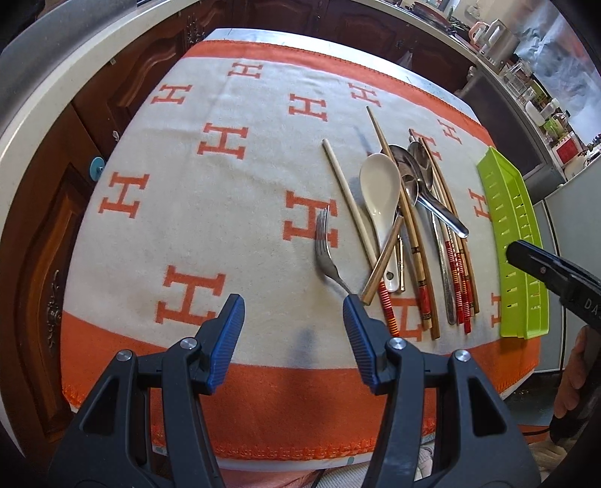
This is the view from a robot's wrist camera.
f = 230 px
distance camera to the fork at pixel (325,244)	18 cm.
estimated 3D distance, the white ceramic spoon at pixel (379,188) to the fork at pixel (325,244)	8 cm.
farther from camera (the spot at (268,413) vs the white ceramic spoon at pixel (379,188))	The white ceramic spoon at pixel (379,188).
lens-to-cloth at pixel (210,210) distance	18 cm.
